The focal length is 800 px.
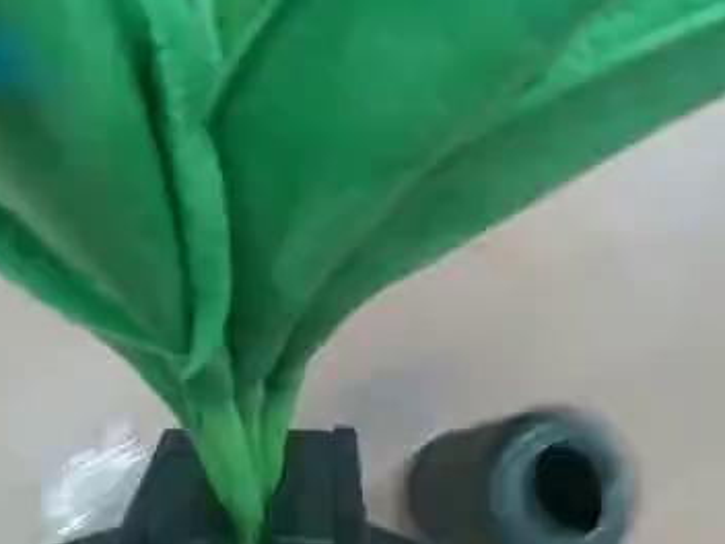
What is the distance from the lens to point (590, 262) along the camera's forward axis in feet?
2.427

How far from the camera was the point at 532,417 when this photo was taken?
0.489 m

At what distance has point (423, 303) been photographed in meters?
0.692

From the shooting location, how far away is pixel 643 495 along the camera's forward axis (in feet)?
2.259

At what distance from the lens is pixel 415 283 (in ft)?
2.283

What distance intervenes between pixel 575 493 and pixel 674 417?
27.4 cm

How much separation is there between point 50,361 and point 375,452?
0.265m

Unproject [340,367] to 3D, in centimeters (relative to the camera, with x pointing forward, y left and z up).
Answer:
(66.0, 1.9, -7.8)

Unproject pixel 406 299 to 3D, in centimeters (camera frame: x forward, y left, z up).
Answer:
(69.0, -3.7, -2.3)

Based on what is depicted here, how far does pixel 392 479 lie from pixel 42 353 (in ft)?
0.956

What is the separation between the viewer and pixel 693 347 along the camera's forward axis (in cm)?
73.8

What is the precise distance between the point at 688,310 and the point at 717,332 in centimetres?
3.2

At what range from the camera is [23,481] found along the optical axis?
58.1 centimetres

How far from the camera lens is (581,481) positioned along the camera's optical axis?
1.575ft

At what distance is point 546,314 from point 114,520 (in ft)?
1.297

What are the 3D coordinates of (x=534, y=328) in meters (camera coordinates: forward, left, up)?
(0.709, -0.148, -0.048)

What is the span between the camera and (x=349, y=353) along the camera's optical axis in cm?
66.5
